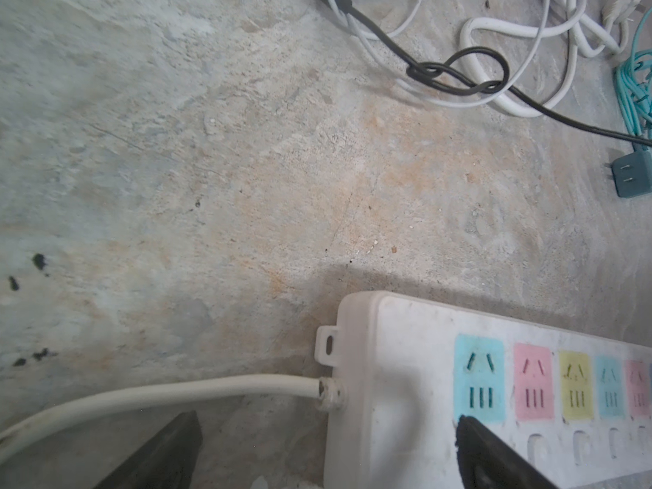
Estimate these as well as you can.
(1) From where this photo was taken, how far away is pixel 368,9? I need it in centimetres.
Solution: 18.2 cm or so.
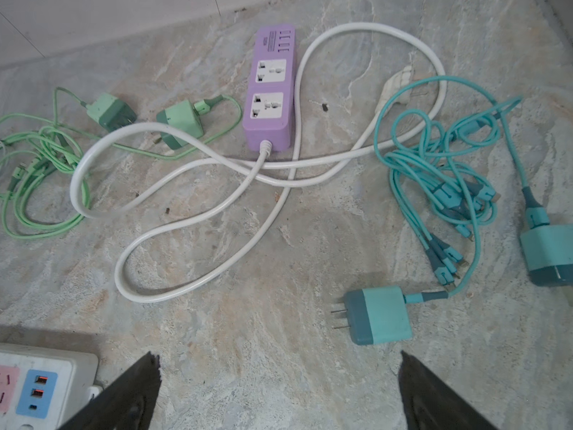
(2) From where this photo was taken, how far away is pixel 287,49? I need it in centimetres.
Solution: 30.0 cm or so.
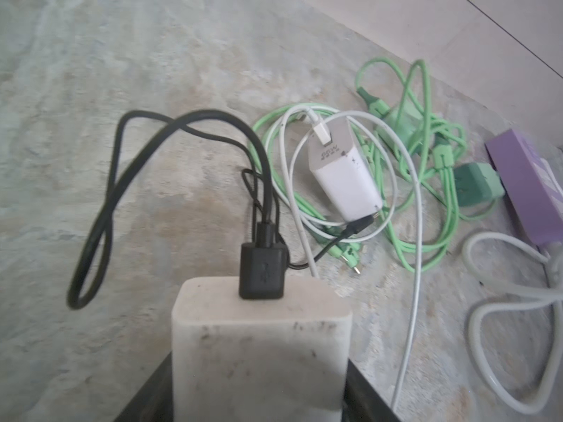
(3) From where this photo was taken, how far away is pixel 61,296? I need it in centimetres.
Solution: 9.3 cm or so.
